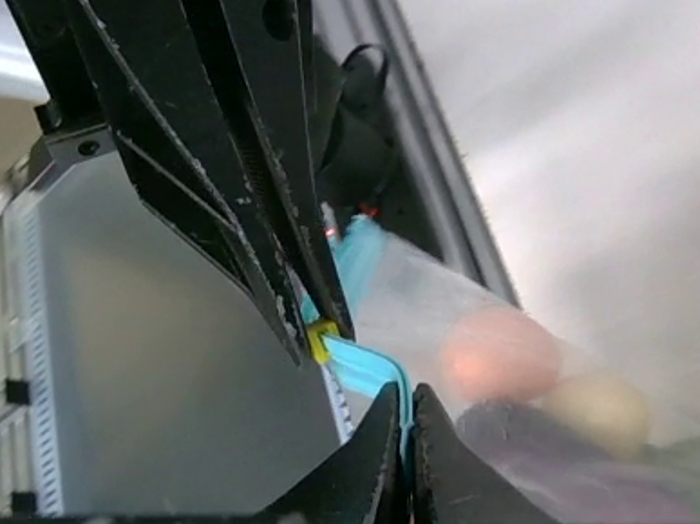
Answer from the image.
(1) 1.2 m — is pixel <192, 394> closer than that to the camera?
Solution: Yes.
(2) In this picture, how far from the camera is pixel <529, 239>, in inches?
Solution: 16.6 in.
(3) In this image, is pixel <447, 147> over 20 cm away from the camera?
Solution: Yes.
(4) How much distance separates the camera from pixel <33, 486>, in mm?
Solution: 707 mm.
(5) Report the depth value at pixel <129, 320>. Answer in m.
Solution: 0.674 m.
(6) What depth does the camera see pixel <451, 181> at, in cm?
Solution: 47.1 cm.
